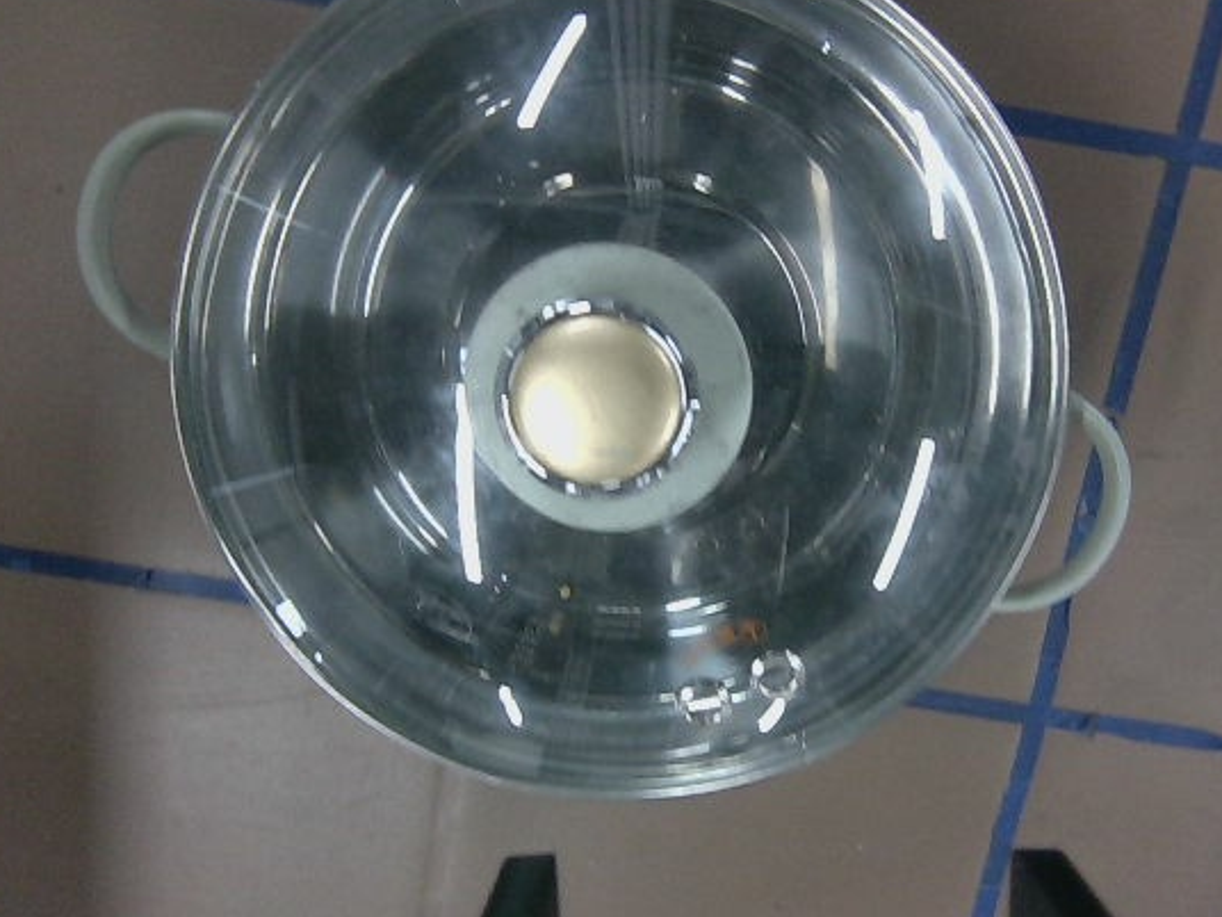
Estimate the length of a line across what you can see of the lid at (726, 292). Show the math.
True span ~ 24.1 cm
Edge pixels: (234, 567), (1011, 135)
Span in the image = sqrt((1011 - 234)**2 + (567 - 135)**2) = 889 px
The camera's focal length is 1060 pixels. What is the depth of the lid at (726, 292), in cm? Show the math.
Distance from the camera = focal length * true span / span in the image = 1060 * 24.1 / 889 = 28.7 cm
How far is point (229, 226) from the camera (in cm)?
28.2
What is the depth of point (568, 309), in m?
0.23
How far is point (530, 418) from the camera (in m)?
0.23
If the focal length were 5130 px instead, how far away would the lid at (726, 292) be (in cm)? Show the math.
Distance from the camera = focal length * true span / span in the image = 5130 * 24.1 / 889 = 139.1 cm
